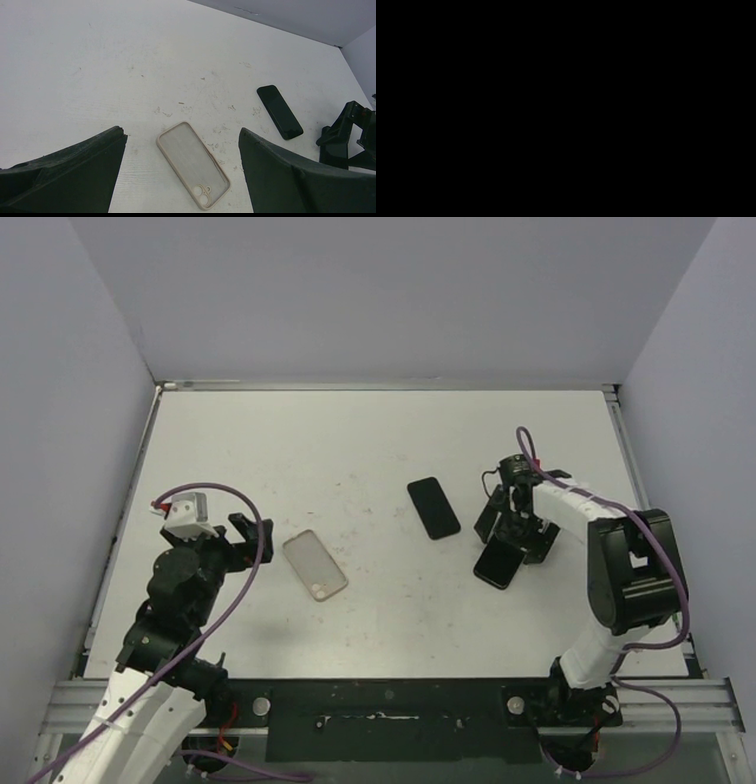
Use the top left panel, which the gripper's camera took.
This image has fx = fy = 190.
The straight-line distance between the gripper tips and the empty pale case located at (190, 166) is 213 mm.
